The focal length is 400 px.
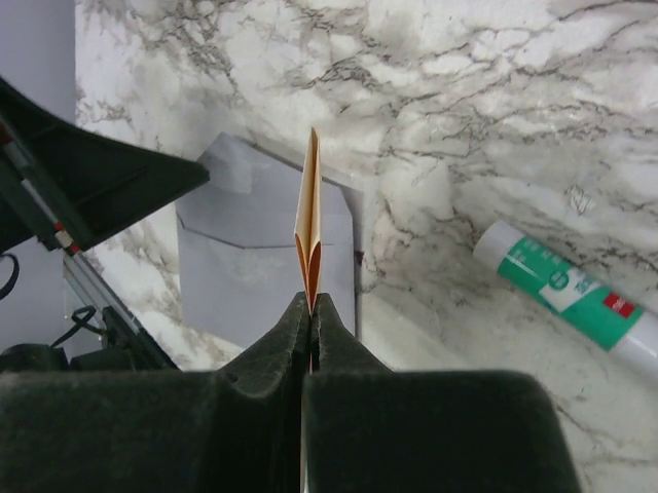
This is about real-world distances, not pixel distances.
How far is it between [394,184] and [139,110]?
12.67 inches

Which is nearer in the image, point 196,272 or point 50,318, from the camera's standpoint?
point 196,272

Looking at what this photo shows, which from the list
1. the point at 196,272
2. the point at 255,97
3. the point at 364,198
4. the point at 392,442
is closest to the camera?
the point at 392,442

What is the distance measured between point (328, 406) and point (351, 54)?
226mm

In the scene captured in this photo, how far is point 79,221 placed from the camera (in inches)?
8.35

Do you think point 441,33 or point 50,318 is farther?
point 50,318

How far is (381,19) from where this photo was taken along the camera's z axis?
0.21 meters

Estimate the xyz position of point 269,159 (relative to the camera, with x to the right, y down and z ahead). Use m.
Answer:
(-0.043, -0.062, 0.278)

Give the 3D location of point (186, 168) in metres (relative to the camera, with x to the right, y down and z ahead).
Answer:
(-0.091, -0.050, 0.251)

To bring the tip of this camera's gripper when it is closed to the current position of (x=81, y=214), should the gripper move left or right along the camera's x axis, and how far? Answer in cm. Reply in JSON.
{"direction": "left", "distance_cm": 13.2}

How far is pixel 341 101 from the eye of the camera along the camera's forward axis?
0.758 feet

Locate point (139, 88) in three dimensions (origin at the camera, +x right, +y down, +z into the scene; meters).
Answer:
(-0.196, -0.164, 0.406)

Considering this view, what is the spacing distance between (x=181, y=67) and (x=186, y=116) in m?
0.04

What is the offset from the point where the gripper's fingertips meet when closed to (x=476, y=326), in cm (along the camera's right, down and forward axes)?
(7.5, 1.7, 4.3)

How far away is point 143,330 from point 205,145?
260mm

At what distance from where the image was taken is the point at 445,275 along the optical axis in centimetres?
20.0

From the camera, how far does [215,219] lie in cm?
33.6

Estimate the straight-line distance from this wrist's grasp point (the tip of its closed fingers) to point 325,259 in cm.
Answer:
10.5

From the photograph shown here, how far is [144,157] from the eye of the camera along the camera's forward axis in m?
0.24

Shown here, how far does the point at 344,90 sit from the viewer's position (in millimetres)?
229

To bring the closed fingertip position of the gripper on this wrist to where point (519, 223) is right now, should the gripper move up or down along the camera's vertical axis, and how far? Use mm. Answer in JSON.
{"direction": "up", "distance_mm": 31}

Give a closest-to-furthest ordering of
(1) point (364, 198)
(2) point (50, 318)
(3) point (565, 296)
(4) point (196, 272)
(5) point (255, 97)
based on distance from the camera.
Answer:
(3) point (565, 296) < (1) point (364, 198) < (5) point (255, 97) < (4) point (196, 272) < (2) point (50, 318)

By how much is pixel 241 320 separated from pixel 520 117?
0.25 metres

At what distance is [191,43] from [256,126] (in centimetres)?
11.4

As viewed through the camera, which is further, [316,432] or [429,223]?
[429,223]

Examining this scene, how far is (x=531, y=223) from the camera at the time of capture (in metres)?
0.17

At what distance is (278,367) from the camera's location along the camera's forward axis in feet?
0.27
